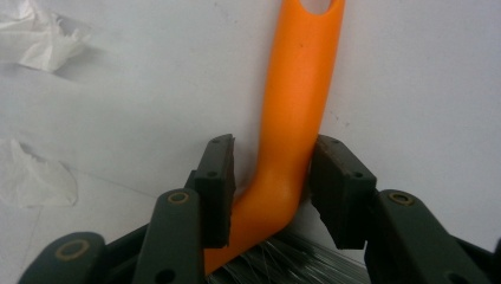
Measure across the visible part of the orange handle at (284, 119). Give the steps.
Physical size ≈ 8.8 cm
Endpoints: (244, 251), (317, 16)
Apparent size = √((317 − 244)² + (251 − 16)²) = 246 px
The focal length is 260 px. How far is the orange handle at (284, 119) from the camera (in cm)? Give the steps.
Distance = focal length × physical size ÷ apparent size = 260 × 8.8 ÷ 246 = 9.3 cm
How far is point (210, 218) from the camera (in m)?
0.070
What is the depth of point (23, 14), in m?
0.103
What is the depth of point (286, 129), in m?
0.094
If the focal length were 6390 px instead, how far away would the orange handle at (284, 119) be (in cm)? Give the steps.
Distance = focal length × physical size ÷ apparent size = 6390 × 8.8 ÷ 246 = 228.6 cm
